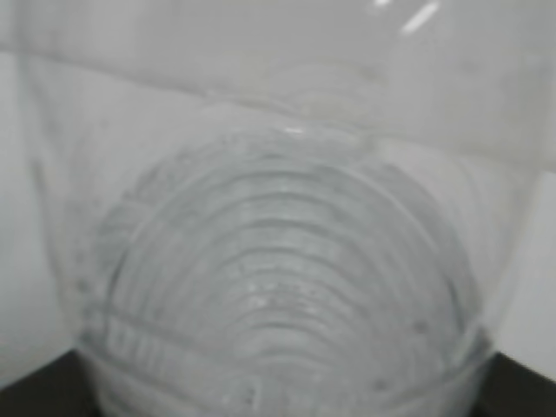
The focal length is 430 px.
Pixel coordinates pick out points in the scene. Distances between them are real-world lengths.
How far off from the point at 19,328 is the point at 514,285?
1.083 ft

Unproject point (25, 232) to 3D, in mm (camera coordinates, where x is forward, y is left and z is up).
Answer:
(330, 195, -30)

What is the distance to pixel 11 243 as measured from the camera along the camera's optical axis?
321mm

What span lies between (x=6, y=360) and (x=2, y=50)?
377 mm

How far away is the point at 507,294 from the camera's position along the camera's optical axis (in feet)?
0.970

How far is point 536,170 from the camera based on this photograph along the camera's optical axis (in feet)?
1.287

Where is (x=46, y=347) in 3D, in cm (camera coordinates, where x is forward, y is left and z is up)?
(26.0, 14.1, -9.4)

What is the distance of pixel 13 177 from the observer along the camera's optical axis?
1.238 feet

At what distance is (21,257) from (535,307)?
14.20 inches

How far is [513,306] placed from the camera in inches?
11.36

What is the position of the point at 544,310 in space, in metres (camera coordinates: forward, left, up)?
(0.286, -0.176, -0.078)

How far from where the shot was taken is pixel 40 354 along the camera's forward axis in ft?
0.841

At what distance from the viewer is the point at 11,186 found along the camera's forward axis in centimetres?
36.9

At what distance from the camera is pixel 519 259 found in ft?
1.051

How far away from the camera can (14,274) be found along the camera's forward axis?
30.0 cm

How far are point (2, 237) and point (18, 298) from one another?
0.065 m

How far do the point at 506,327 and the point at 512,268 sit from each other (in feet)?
0.181
